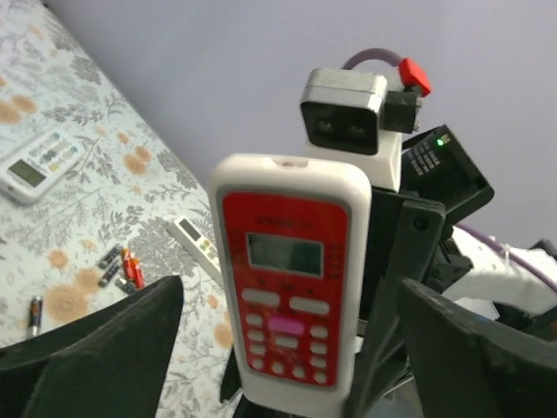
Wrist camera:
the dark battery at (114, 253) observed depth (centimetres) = 48
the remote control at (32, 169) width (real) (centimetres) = 5
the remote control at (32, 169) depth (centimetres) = 43
